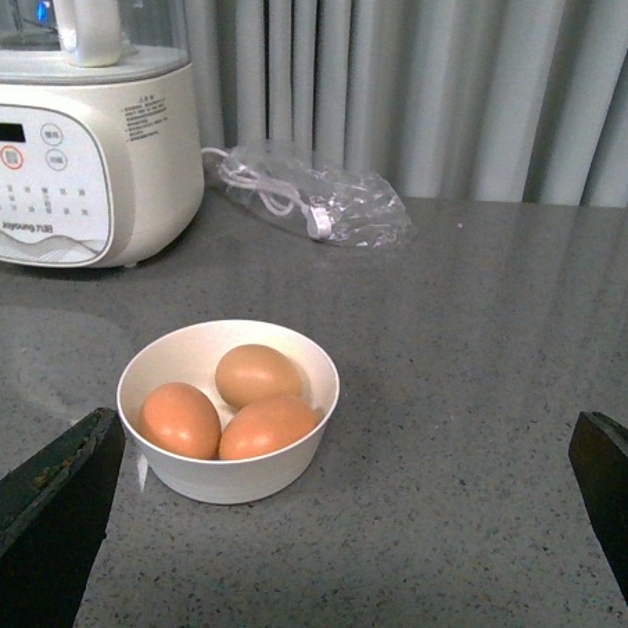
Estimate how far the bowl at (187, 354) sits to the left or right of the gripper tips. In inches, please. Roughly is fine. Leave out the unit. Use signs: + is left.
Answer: +3
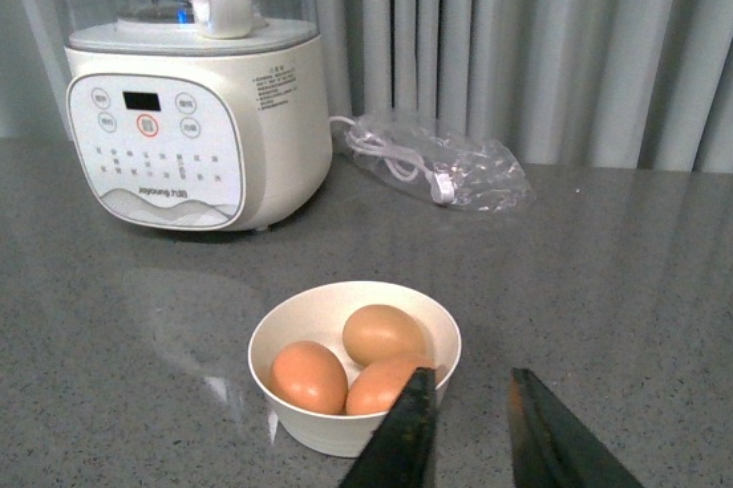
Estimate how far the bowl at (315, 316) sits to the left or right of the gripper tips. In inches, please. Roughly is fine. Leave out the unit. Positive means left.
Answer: +3
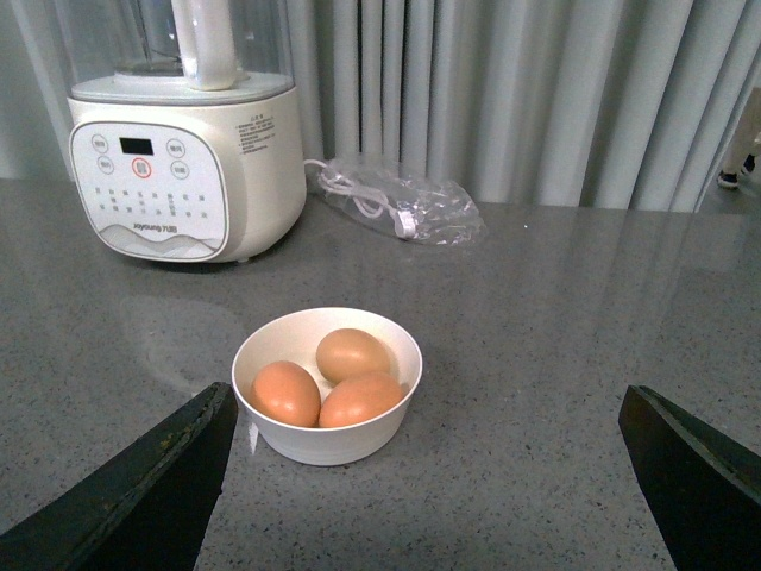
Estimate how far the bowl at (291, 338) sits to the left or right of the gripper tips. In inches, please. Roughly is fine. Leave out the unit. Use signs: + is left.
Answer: +3
